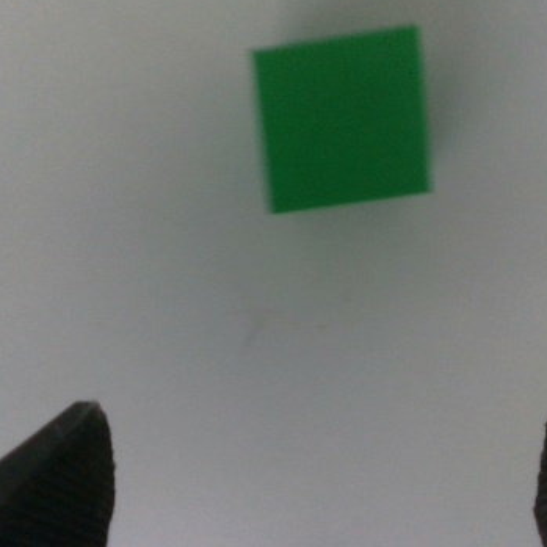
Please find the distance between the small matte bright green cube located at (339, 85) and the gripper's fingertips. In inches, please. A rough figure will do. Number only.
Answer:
5
